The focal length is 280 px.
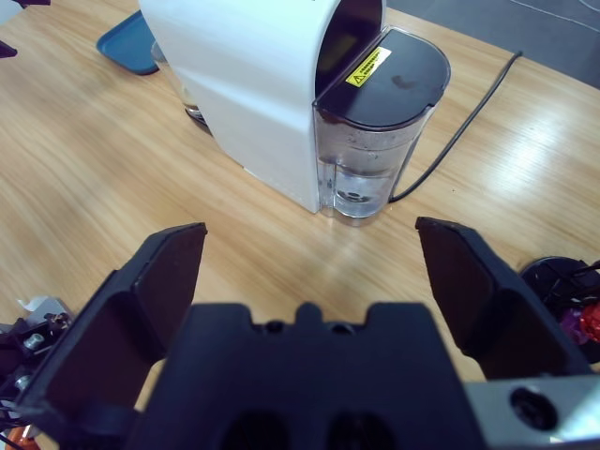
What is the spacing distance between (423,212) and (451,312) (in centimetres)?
26.7

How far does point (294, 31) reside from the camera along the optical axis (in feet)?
0.56

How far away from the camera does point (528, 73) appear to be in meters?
0.42

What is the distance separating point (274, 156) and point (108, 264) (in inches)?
9.84

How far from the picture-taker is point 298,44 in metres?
0.17

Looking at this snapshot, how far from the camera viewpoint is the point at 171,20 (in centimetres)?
22.6

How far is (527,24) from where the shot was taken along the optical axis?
1.57 m

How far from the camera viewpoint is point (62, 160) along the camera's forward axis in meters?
0.42

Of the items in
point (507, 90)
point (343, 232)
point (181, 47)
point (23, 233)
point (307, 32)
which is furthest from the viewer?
point (507, 90)

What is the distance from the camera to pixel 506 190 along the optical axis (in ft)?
1.14

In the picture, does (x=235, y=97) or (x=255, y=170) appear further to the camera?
(x=255, y=170)

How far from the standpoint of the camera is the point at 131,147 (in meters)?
0.42

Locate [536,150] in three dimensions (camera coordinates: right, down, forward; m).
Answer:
(0.305, -0.117, 0.366)

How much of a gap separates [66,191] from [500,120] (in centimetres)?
62.6

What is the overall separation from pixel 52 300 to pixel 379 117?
1.323ft

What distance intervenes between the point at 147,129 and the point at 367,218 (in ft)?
1.20

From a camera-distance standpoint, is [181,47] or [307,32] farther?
[181,47]

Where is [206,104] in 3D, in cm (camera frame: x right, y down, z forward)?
(-11.1, -14.6, 30.4)

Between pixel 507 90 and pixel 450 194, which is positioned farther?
pixel 507 90

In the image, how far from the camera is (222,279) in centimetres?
32.8

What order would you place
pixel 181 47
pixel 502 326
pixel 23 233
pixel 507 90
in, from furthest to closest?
pixel 507 90
pixel 23 233
pixel 181 47
pixel 502 326

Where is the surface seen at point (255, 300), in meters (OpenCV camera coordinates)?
(-0.059, 0.070, 0.315)

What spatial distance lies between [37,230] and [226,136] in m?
0.29
